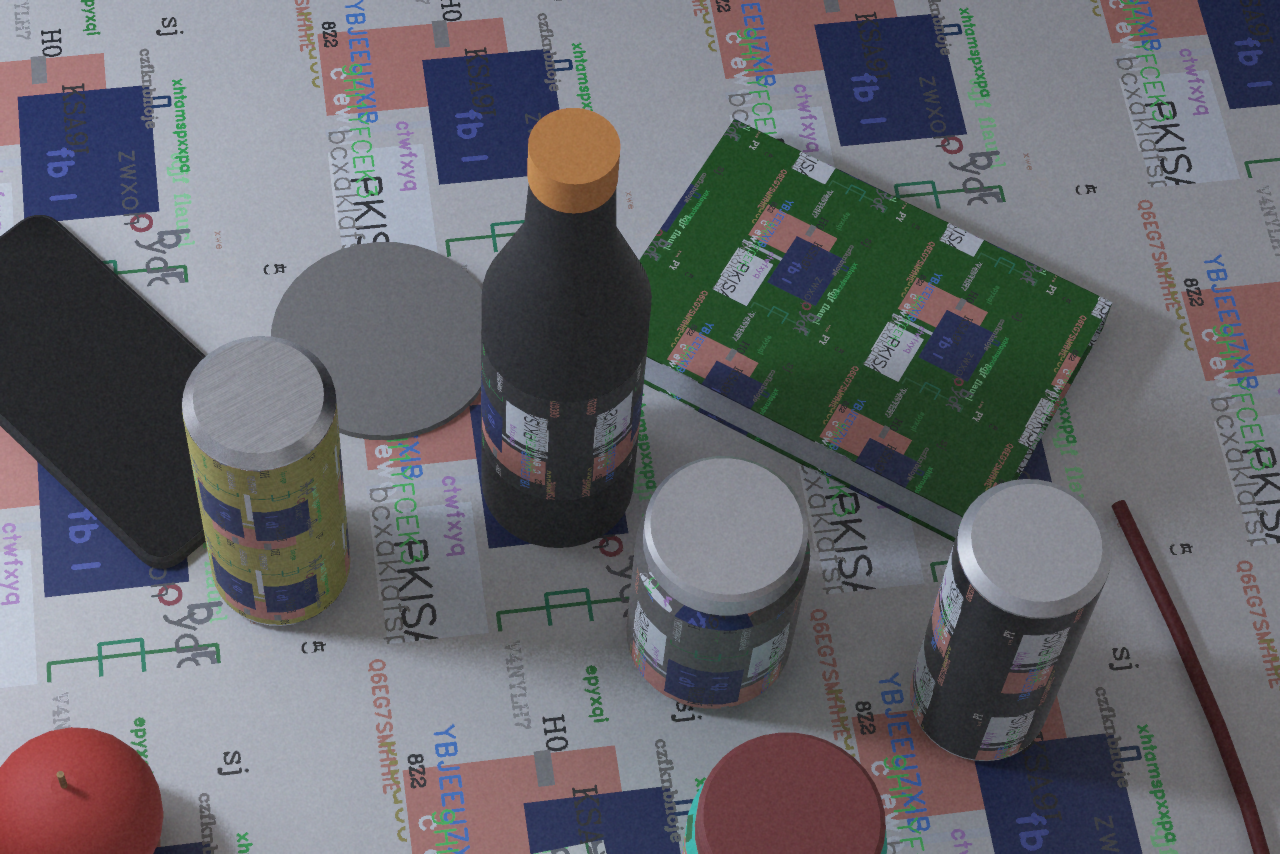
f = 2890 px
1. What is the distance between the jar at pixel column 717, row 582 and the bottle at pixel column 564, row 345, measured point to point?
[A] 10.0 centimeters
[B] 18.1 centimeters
[A] 10.0 centimeters
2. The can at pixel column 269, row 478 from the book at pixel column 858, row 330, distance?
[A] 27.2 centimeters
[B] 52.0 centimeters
[A] 27.2 centimeters
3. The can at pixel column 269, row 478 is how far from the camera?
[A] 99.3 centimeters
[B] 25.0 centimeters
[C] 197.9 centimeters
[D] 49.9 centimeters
[A] 99.3 centimeters
